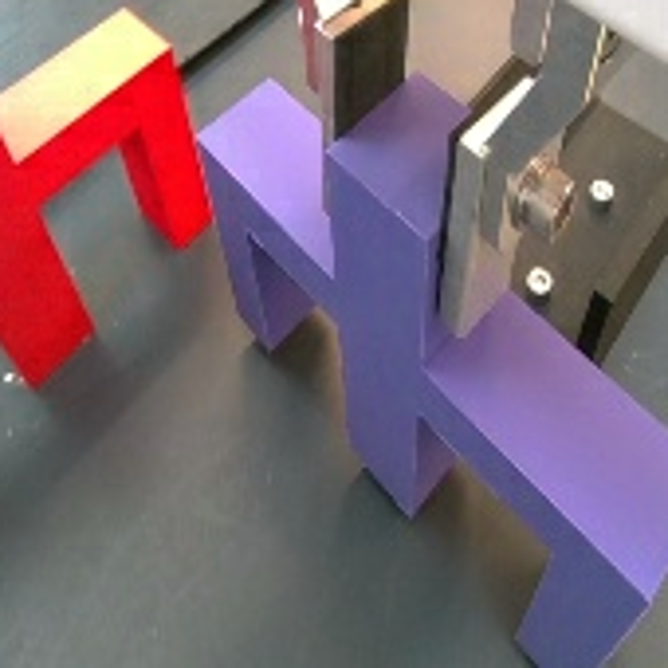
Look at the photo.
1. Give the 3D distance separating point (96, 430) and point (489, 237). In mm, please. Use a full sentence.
Taking depth into account, point (96, 430) and point (489, 237) are 170mm apart.
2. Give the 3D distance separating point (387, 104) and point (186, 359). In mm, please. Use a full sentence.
Taking depth into account, point (387, 104) and point (186, 359) are 128mm apart.
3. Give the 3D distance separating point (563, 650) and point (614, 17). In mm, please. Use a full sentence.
Taking depth into account, point (563, 650) and point (614, 17) are 148mm apart.
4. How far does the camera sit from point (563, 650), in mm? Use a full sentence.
From where the picture was taken, point (563, 650) is about 176mm away.
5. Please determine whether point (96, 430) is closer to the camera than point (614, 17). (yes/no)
No.
